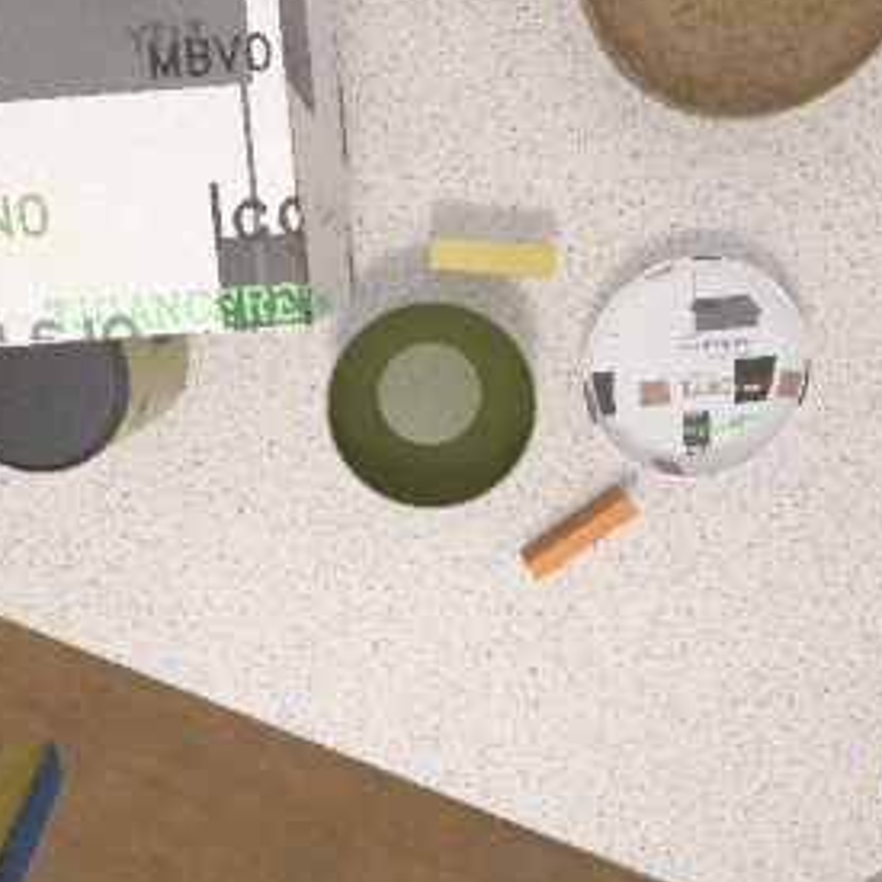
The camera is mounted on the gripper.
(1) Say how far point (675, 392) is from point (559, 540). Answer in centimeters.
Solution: about 9.1 centimetres
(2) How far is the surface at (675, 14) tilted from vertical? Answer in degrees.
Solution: about 89°
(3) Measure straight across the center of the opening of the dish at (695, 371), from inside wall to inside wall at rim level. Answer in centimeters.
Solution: about 10.0 centimetres
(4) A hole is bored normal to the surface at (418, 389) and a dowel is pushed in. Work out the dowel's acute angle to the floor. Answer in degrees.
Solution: about 90°
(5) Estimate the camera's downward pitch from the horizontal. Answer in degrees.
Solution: about 79°
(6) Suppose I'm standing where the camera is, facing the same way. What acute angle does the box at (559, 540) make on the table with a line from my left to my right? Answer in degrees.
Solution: about 36°
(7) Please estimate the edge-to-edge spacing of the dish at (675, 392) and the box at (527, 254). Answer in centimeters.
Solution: about 2.9 centimetres
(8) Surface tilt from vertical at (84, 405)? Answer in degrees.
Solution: about 90°
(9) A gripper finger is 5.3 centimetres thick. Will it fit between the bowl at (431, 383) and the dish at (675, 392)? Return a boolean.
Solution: false
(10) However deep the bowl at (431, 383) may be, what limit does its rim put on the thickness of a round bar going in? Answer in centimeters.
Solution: about 9.1 centimetres
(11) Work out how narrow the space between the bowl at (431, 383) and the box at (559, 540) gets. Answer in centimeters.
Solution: about 4.7 centimetres
